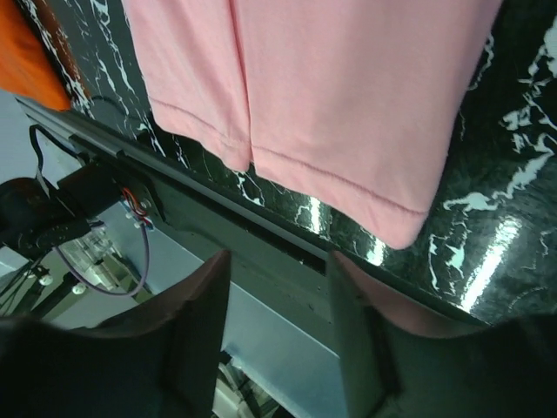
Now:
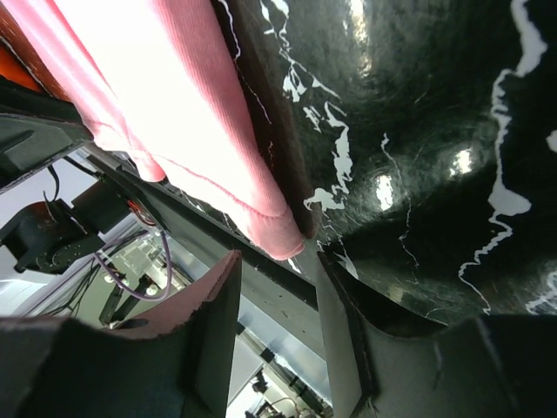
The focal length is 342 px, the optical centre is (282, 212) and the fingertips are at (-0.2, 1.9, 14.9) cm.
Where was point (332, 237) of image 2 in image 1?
[457, 232]
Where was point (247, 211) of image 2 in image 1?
[388, 205]
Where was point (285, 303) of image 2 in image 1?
[320, 296]
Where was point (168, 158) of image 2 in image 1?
[278, 152]
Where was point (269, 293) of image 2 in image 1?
[301, 286]
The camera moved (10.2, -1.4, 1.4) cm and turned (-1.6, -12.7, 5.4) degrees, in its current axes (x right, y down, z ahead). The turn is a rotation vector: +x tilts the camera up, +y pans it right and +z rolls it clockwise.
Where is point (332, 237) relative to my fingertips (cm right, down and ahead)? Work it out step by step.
Same point in image 1: (457, 232)
Lens distortion: small
Corrected for the turn = (457, 232) rotated by (1.6, 12.7, -5.4) degrees = (568, 202)
Shift in x = 568 - 332 = 236 px
Pixels from centre = 568 - 282 = 286 px
Depth = (focal length * move right - pixels from centre * move ahead) / shift = (342 * 10.2 - 286 * 1.4) / 236 = (3488.4 - 400.4) / 236 = 3088 / 236 = 13.1 cm
Right of the camera = (x - centre x) * depth / focal length = (332 - 282) * 13.1 / 342 = 1.9 cm
Down from the camera = (y - centre y) * depth / focal length = (237 - 212) * 13.1 / 342 = 1.0 cm
Offset = (right, down, depth) - fingertips = (1.9, 1.0, 13.1) - (-0.2, 1.9, 14.9) = (2.1, -0.9, -1.8) cm
Between the fingers? no
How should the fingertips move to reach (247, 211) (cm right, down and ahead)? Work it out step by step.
Same point in image 1: (388, 205)
Lens distortion: small
Corrected for the turn = (388, 205) rotated by (1.6, 12.7, -5.4) degrees = (477, 179)
Shift in x = 477 - 247 = 230 px
Pixels from centre = 477 - 282 = 195 px
Depth = (focal length * move right - pixels from centre * move ahead) / shift = (342 * 10.2 - 195 * 1.4) / 230 = (3488.4 - 273) / 230 = 3215.4 / 230 = 14.0 cm
Right of the camera = (x - centre x) * depth / focal length = (247 - 282) * 14.0 / 342 = -1.4 cm
Down from the camera = (y - centre y) * depth / focal length = (211 - 212) * 14.0 / 342 = 0.0 cm
Offset = (right, down, depth) - fingertips = (-1.4, 0.0, 14.0) - (-0.2, 1.9, 14.9) = (-1.2, -1.9, -0.9) cm
Between the fingers? no
